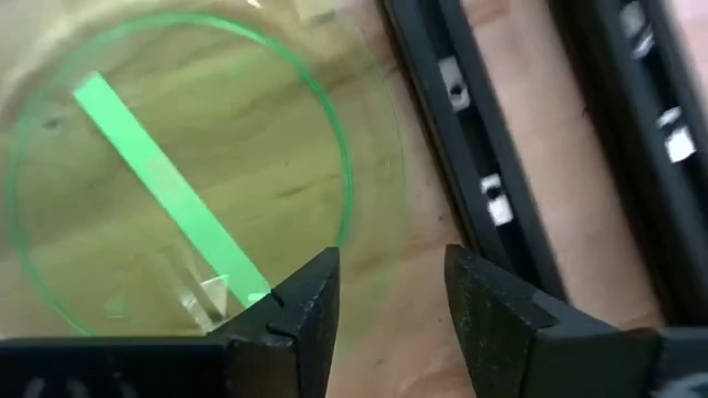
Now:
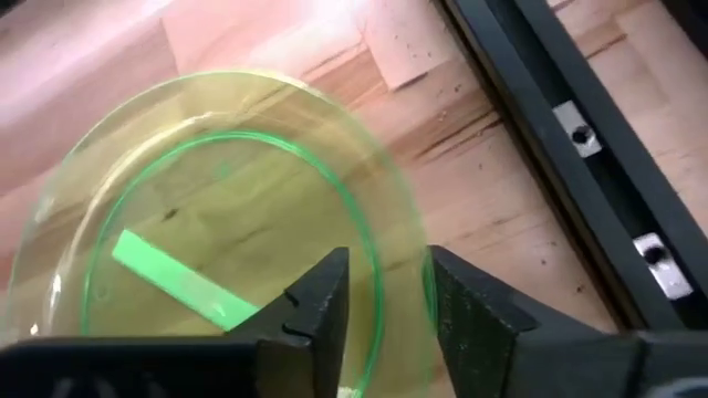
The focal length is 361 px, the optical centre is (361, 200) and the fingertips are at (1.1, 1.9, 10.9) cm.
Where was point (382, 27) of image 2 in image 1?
out of view
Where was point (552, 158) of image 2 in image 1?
[433, 108]
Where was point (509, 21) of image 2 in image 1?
out of view
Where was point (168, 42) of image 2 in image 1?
out of view
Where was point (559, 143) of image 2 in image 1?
[439, 95]
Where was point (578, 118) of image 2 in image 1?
[456, 76]
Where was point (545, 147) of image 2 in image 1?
[429, 98]
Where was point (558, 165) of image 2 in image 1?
[436, 115]
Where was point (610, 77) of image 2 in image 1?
[488, 47]
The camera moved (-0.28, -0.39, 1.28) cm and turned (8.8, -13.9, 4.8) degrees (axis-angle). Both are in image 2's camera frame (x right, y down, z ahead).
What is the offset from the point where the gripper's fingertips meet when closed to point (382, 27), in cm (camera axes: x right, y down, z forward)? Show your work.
Same point in image 1: out of view, so can't triangulate
Estimated depth: about 12.9 cm
Right of the camera = (x - centre x) * depth / focal length = (382 - 361) * 12.9 / 361 = 0.8 cm
Down from the camera = (y - centre y) * depth / focal length = (27 - 200) * 12.9 / 361 = -6.2 cm
From the fingertips = (right, down, depth) - fingertips = (0.8, -6.2, 12.9) - (1.1, 1.9, 10.9) = (-0.3, -8.1, 2.0) cm
Between the fingers? no
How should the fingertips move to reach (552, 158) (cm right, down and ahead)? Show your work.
Same point in image 1: (433, 108)
Lens distortion: small
Corrected for the turn = (433, 108) rotated by (-8.8, 13.9, -4.8) degrees = (521, 151)
Shift in x = 521 - 552 = -31 px
Pixels from centre = 521 - 361 = 160 px
Depth = (focal length * move right - pixels from centre * move ahead) / shift = (361 * (-0.28) - 160 * 1.28) / (-31) = (-101.08 - 204.8) / (-31) = -305.88 / (-31) = 9.9 cm
Right of the camera = (x - centre x) * depth / focal length = (552 - 361) * 9.9 / 361 = 5.2 cm
Down from the camera = (y - centre y) * depth / focal length = (158 - 200) * 9.9 / 361 = -1.2 cm
From the fingertips = (right, down, depth) - fingertips = (5.2, -1.2, 9.9) - (1.1, 1.9, 10.9) = (4.1, -3.1, -1.0) cm
Between the fingers? no
